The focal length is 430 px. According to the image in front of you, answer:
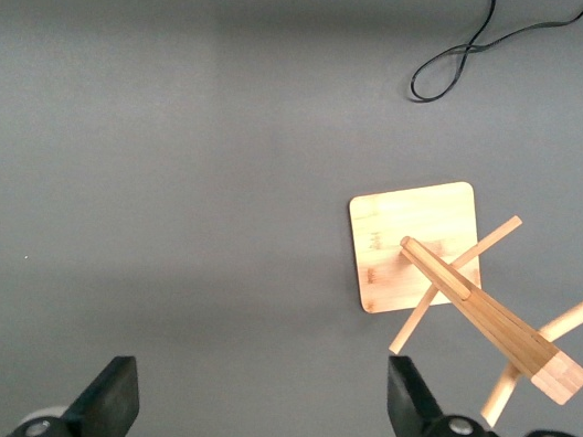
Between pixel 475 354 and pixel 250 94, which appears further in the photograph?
pixel 475 354

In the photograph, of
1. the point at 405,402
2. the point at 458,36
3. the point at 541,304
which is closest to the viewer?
the point at 405,402

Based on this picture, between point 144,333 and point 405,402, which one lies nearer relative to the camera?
point 405,402

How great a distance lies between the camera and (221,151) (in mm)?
562

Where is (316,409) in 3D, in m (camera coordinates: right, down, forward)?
(0.036, 0.276, 0.613)

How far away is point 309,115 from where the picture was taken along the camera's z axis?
0.553 meters

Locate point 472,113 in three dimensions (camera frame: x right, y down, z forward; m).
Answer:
(0.231, -0.135, 0.550)

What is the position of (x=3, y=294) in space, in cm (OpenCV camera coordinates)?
(-41.1, 10.8, 59.5)

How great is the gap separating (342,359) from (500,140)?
0.361m

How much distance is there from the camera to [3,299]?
59.6cm

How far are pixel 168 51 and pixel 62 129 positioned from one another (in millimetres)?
177

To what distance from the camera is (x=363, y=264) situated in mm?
570

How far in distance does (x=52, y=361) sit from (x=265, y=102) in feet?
1.576

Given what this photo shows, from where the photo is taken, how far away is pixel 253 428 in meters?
0.620

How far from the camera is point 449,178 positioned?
22.14 inches

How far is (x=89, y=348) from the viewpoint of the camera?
60.5 centimetres

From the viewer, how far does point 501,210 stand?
1.862ft

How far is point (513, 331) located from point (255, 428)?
0.457 meters

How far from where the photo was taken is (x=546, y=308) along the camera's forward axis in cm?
58.7

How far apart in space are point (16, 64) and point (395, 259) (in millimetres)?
562

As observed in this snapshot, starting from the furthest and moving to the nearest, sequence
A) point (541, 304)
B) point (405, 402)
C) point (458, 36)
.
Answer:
point (541, 304)
point (458, 36)
point (405, 402)

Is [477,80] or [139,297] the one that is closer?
[477,80]

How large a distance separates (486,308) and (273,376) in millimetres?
369
